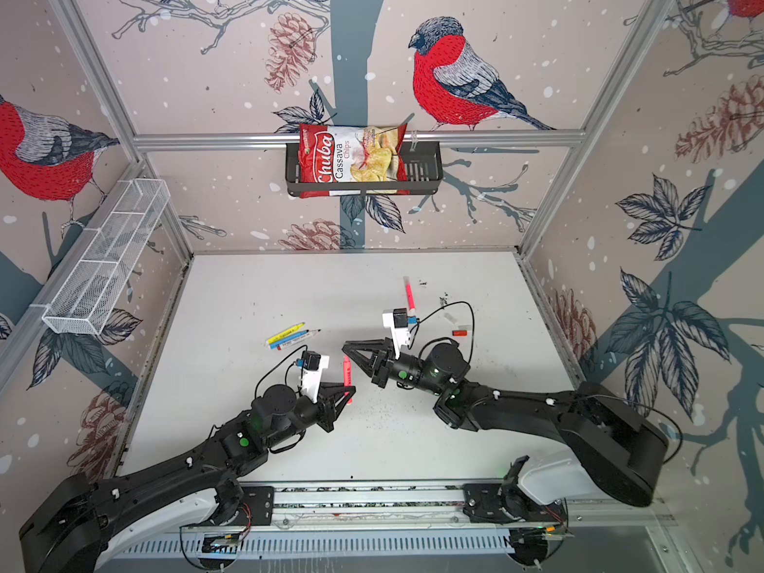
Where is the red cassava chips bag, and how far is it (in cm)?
(329, 153), 89.1 cm
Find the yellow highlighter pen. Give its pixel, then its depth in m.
(289, 330), 1.022 m
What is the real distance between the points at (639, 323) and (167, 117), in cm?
123.2
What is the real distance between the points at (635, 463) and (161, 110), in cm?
114.7
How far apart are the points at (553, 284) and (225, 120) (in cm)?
108.4
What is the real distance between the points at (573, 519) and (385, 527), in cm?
38.9
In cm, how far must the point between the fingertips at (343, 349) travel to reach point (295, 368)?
11.0
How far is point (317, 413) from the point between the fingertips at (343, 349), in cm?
13.3
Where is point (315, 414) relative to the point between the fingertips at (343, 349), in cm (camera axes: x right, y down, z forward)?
-5.4, 11.4, -5.5
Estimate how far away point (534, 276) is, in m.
1.213
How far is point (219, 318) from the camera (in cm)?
106.4
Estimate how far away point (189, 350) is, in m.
0.996
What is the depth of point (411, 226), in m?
1.214
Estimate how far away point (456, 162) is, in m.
1.028
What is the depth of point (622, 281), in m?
0.827
